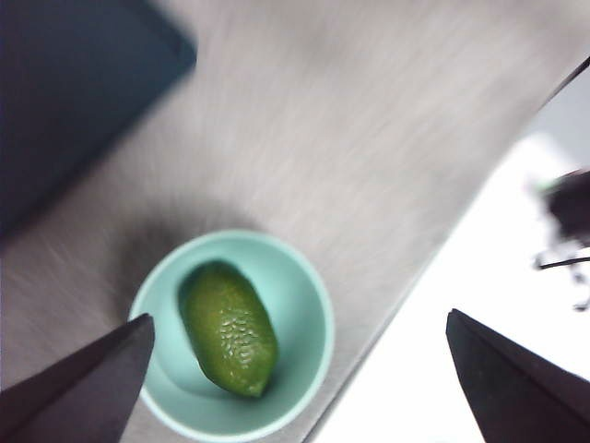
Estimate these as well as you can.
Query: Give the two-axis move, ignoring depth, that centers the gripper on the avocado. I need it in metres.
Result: Left by 0.045 meters, down by 0.078 meters.
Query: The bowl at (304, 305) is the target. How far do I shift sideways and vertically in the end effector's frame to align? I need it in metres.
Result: Right by 0.001 meters, down by 0.078 meters.
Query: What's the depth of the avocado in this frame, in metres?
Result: 0.255 meters.
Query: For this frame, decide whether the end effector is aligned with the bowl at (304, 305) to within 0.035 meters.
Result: No.
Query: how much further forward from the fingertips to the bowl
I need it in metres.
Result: 0.135 meters.
